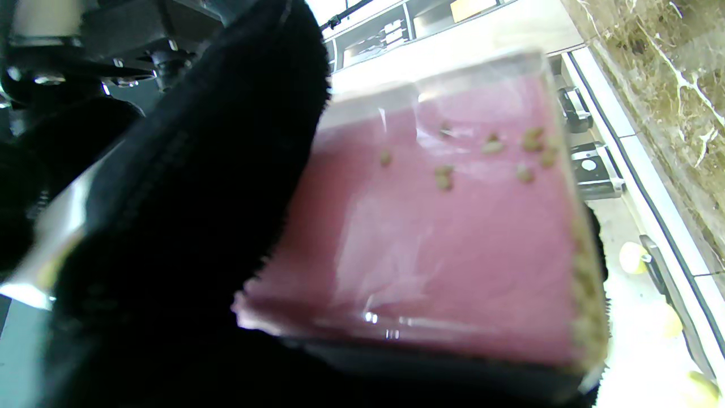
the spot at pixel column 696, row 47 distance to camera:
0.282 m.
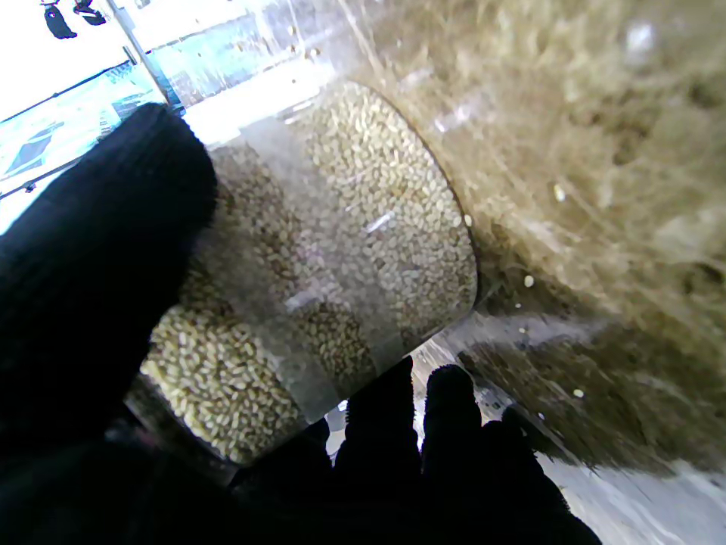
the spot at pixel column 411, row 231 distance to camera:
0.096 m.
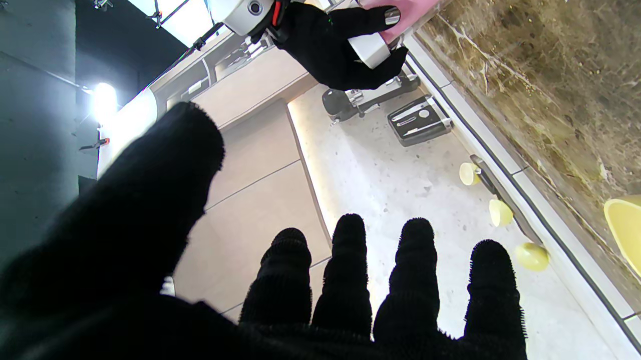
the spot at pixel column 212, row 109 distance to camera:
0.796 m.
